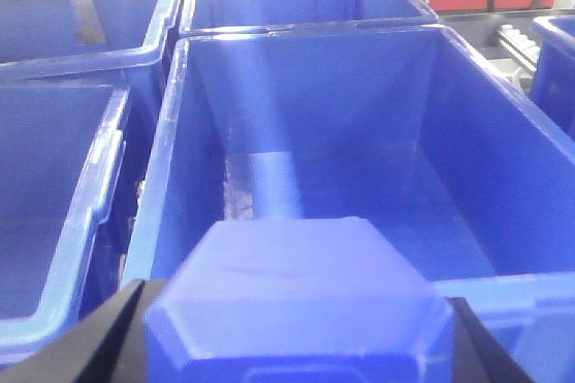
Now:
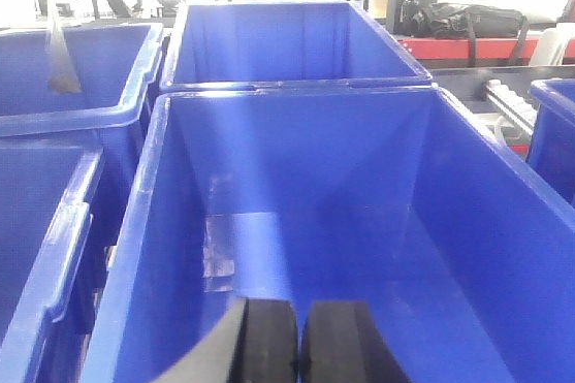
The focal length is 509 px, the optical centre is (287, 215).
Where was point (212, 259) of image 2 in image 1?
[231, 193]
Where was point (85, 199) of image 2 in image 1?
[118, 127]
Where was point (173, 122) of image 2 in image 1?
[192, 64]
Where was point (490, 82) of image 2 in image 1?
[502, 26]
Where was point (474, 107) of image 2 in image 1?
[487, 53]
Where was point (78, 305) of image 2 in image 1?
[118, 217]
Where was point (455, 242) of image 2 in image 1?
[457, 171]
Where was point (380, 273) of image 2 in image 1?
[386, 202]
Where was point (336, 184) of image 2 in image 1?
[346, 123]
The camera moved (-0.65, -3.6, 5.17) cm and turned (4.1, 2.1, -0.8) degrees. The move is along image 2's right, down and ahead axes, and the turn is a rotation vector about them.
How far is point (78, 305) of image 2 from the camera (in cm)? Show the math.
In image 1: (118, 217)
Lens distortion: small
Without the rotation = (118, 217) rotated by (-4.1, -2.1, 0.8) degrees = (96, 251)
Shift in y = 251 - 305 = -54 px
Pixels from centre = 251 - 215 = 36 px
Depth = (focal length * move down - pixels from centre * move ahead) / shift = (509 * (-3.6) - 36 * 5.17) / (-54) = (-1832.4 - 186.12) / (-54) = -2018.52 / (-54) = 37.4 cm
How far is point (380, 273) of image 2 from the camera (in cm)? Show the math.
In image 1: (386, 202)
Lens distortion: small
Without the rotation = (386, 202) rotated by (-4.1, -2.1, 0.8) degrees = (367, 240)
Shift in y = 240 - 273 = -33 px
Pixels from centre = 240 - 215 = 25 px
Depth = (focal length * move down - pixels from centre * move ahead) / shift = (509 * (-3.6) - 25 * 5.17) / (-33) = (-1832.4 - 129.25) / (-33) = -1961.65 / (-33) = 59.4 cm
